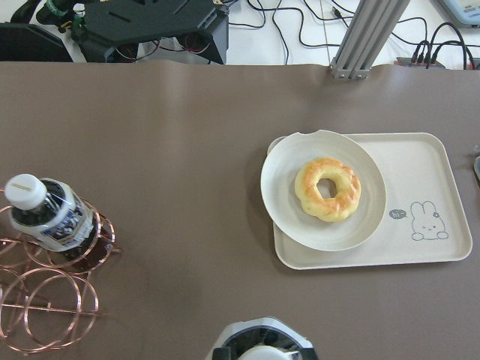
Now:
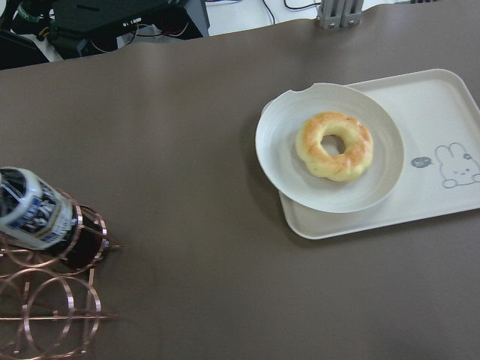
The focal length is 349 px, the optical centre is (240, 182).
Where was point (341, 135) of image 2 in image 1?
[335, 180]
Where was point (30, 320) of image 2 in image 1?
[28, 309]
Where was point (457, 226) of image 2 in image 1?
[419, 275]
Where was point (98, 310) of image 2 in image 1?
[96, 309]
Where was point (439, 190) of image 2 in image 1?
[410, 242]
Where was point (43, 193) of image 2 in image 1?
[76, 206]
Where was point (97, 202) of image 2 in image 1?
[107, 206]
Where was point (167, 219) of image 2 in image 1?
[169, 231]
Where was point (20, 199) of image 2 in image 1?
[58, 212]
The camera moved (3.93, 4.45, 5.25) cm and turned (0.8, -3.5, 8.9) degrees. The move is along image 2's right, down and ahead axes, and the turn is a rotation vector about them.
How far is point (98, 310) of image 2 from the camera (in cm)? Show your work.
Match in image 1: (96, 309)
Lens distortion: small
With the camera's turn undone = (96, 309) rotated by (-0.8, 3.5, -8.9) degrees = (141, 331)
Shift in x = 141 − 98 = 43 px
Pixels from centre = 141 − 240 = -99 px
Depth = (focal length × move right − pixels from centre × move ahead) / shift = (349 × 3.93 − (-99) × 5.25) / 43 = (1371.57 − (-519.75)) / 43 = 1891.32 / 43 = 44.0 cm
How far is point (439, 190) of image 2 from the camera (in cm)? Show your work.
Match in image 1: (410, 242)
Lens distortion: small
With the camera's turn undone = (410, 242) rotated by (-0.8, 3.5, -8.9) degrees = (446, 219)
Shift in y = 219 − 190 = 29 px
Pixels from centre = 219 − 182 = 37 px
Depth = (focal length × move down − pixels from centre × move ahead) / shift = (349 × 4.45 − 37 × 5.25) / 29 = (1553.05 − 194.25) / 29 = 1358.8 / 29 = 46.9 cm
